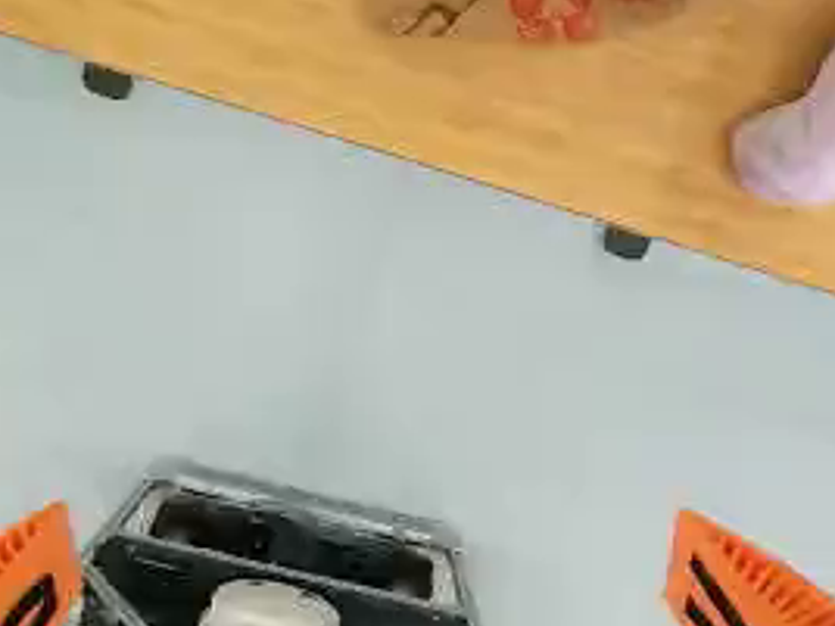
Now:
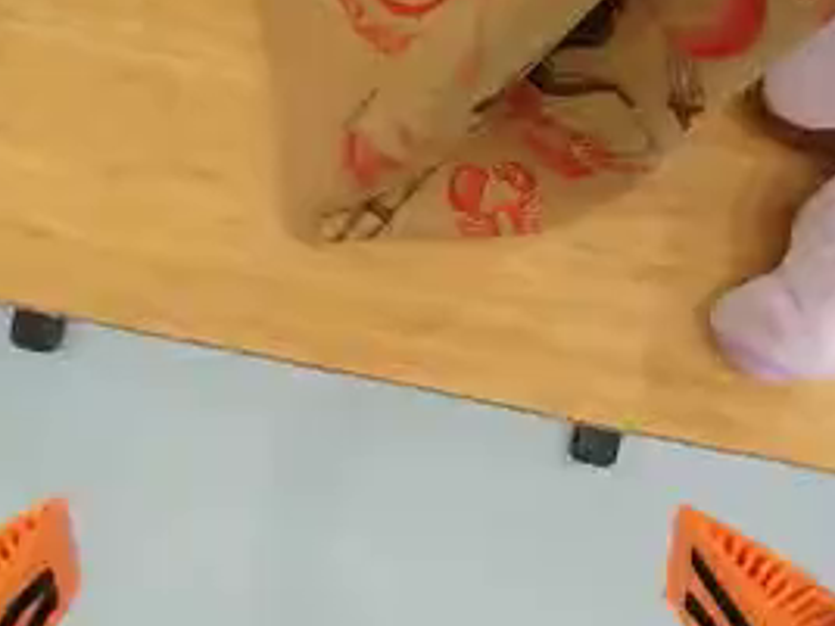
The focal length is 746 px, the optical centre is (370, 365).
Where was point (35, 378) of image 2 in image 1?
[104, 125]
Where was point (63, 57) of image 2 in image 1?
out of view
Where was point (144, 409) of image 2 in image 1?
[207, 162]
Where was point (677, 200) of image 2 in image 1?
[728, 20]
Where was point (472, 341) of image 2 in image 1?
[514, 138]
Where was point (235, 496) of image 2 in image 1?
[287, 252]
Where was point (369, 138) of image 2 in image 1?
out of view
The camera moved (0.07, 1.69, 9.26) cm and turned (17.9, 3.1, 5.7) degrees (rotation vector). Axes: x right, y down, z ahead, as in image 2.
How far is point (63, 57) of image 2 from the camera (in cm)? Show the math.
In image 1: out of view, so can't triangulate
Depth by eye ≈ 47.3 cm
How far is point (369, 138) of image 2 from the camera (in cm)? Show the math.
In image 1: out of view, so can't triangulate
Depth by eye ≈ 33.4 cm
